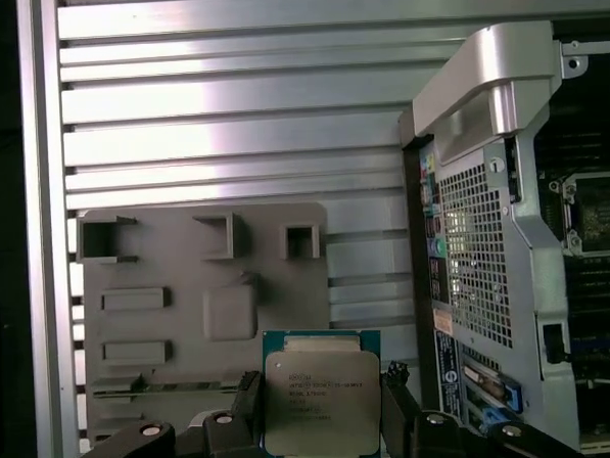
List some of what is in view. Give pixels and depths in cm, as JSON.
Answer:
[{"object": "grey plastic tray", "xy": [176, 275], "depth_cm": 36.0}, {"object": "cpu", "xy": [322, 397], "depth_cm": 14.8}]

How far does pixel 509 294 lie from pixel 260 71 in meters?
0.283

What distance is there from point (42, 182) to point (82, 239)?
9.2 centimetres

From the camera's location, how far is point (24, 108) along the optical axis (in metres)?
0.366

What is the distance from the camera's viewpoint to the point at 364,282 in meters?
0.374

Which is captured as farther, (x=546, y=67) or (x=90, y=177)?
(x=90, y=177)

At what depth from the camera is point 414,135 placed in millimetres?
326

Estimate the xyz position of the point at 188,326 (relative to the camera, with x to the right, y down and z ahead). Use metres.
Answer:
(-0.104, 0.087, 0.358)

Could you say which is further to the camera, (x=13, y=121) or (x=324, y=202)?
(x=13, y=121)

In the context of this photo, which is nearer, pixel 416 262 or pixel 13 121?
pixel 416 262

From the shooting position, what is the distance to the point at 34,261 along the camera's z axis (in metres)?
0.360

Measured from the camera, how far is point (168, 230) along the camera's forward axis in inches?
14.22

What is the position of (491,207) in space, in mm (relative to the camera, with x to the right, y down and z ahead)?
(112, -13, 244)

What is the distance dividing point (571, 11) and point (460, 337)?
0.332 m

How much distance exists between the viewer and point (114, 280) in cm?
35.7

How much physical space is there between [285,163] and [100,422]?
283 millimetres

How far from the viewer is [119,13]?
37.3 cm

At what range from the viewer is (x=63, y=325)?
360mm
